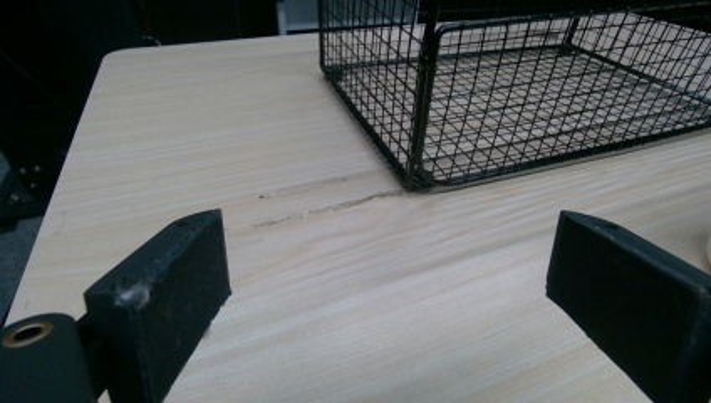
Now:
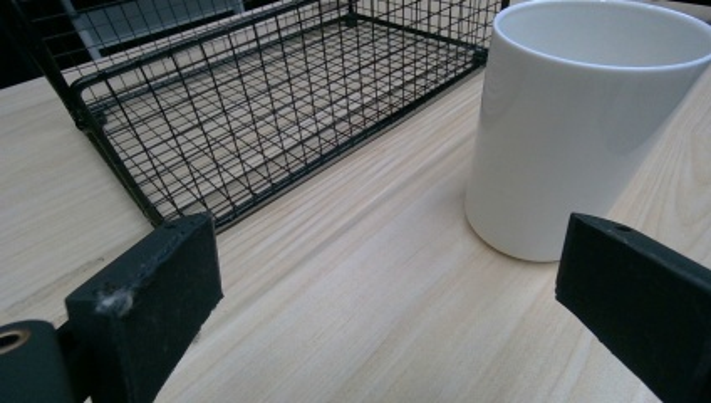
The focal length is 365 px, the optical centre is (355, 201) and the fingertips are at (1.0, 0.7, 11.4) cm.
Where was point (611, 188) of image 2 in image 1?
out of view
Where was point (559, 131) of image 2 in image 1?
out of view
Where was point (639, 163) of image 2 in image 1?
out of view
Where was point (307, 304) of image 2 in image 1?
[529, 274]
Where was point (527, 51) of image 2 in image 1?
out of view
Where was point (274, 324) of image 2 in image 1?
[499, 279]
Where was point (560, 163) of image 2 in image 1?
out of view
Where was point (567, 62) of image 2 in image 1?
out of view
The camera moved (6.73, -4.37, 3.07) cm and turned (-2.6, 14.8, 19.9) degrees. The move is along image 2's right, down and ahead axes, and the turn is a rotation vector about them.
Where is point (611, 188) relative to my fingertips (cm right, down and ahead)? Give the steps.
In image 1: out of view, so can't triangulate
Depth by eye ~ 14.3 cm
Right of the camera = (x - centre x) * depth / focal length = (611 - 355) * 14.3 / 365 = 10.0 cm
Down from the camera = (y - centre y) * depth / focal length = (188 - 201) * 14.3 / 365 = -0.5 cm
Offset = (right, down, depth) - fingertips = (10.0, -0.5, 14.3) - (1.0, 0.7, 11.4) = (9.0, -1.2, 2.9) cm
If I closed now, would that point be between the fingertips? no
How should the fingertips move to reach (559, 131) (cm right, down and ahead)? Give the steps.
In image 1: out of view, so can't triangulate
Depth by eye ~ 12.8 cm
Right of the camera = (x - centre x) * depth / focal length = (559 - 355) * 12.8 / 365 = 7.2 cm
Down from the camera = (y - centre y) * depth / focal length = (131 - 201) * 12.8 / 365 = -2.5 cm
Offset = (right, down, depth) - fingertips = (7.2, -2.5, 12.8) - (1.0, 0.7, 11.4) = (6.2, -3.2, 1.4) cm
If I closed now, would that point be between the fingertips? no
